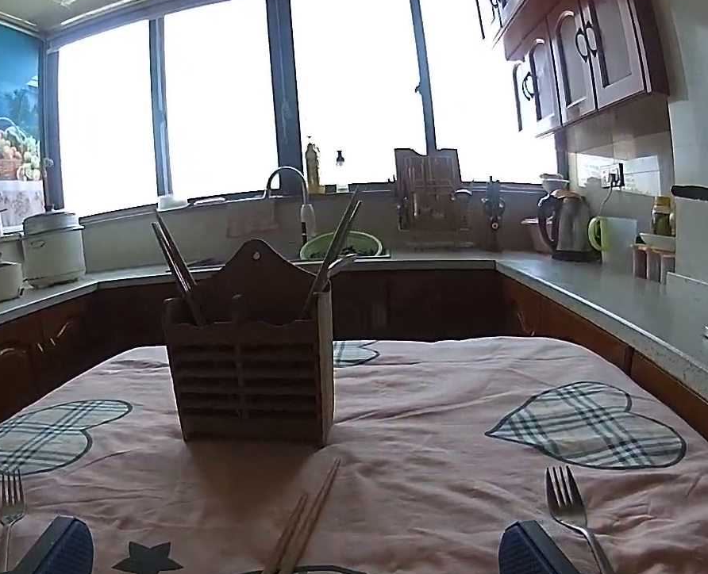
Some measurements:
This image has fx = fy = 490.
> How far from the camera would you say the spot at pixel x=446, y=30 is? Report lengths in cm. Roughly is fine.
202 cm
> Is it the case that the spot at pixel x=2, y=384 lies farther from the camera than the spot at pixel x=181, y=35?
no
> Is the spot at pixel x=352, y=390 set back farther from the camera than the spot at pixel x=615, y=432?
yes
> What's the distance to the spot at pixel x=496, y=442 from the camera position? Report lengths in cm. Roughly is fine.
39 cm
